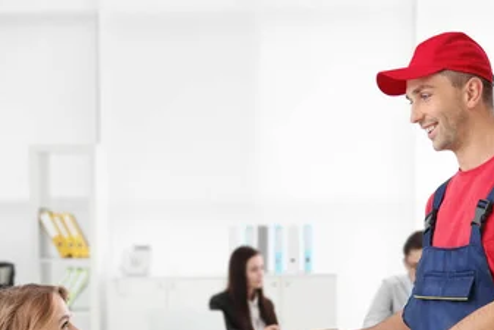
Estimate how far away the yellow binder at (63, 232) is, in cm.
712.1
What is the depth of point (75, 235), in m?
7.168
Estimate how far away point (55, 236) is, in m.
7.070
